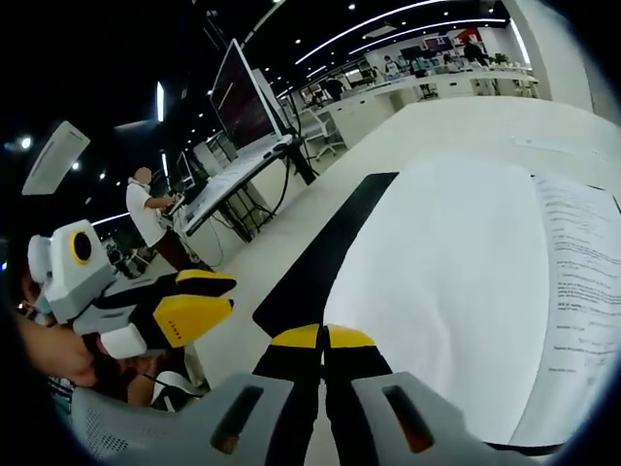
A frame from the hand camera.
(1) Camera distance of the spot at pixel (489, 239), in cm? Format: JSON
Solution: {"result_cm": 14.8}
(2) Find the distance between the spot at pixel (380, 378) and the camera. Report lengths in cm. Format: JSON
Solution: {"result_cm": 5.6}
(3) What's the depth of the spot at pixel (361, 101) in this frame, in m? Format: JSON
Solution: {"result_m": 2.099}
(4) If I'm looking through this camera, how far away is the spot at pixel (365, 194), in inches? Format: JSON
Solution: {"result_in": 13.0}
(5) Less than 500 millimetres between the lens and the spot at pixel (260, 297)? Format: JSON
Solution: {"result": true}
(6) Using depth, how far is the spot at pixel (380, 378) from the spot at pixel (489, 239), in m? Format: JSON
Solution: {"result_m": 0.178}
